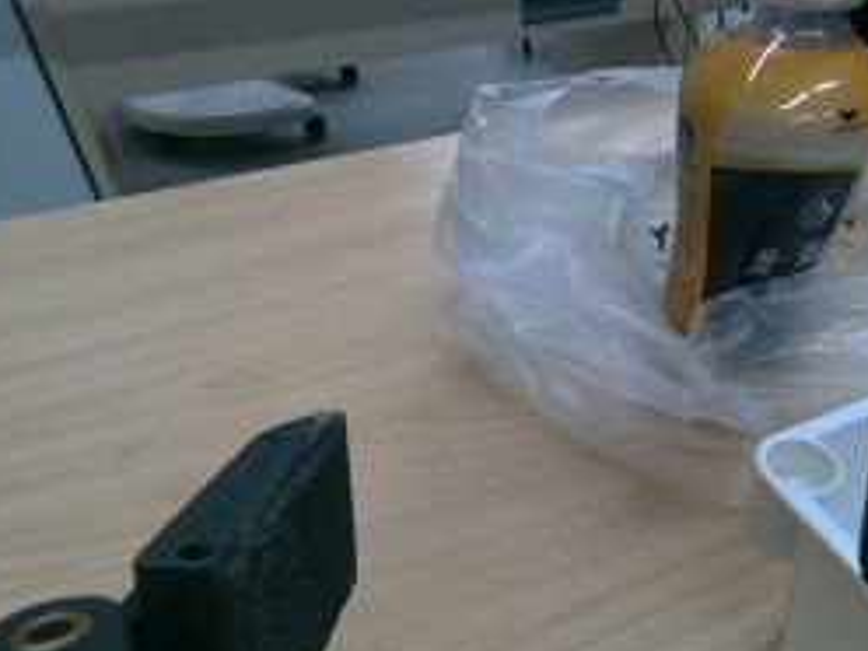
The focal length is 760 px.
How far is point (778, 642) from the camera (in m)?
0.224
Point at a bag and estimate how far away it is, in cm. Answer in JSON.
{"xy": [575, 295], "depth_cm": 21.2}
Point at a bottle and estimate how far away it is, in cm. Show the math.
Pixel: (768, 162)
Endpoints: (681, 157), (862, 171)
Span in the image = √((862 − 681)² + (171 − 157)²) = 182 px
True span ≈ 5.0 cm
Distance from the camera = focal length × true span / span in the image = 760 × 5.0 / 182 = 20.9 cm
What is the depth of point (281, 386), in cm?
30.6
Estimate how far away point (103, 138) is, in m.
1.356
